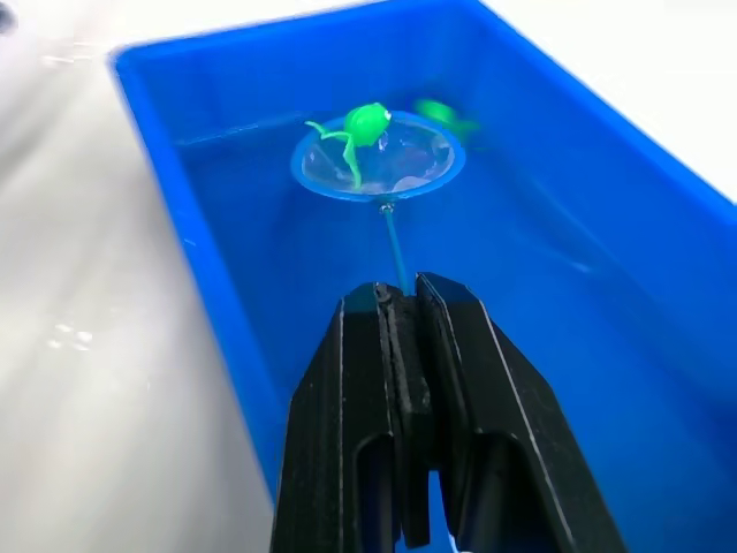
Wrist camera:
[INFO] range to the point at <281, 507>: 54 millimeters.
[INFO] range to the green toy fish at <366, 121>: 208 millimeters.
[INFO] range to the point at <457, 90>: 261 millimeters.
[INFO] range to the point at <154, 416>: 181 millimeters.
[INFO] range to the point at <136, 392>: 187 millimeters.
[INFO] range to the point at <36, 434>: 175 millimeters.
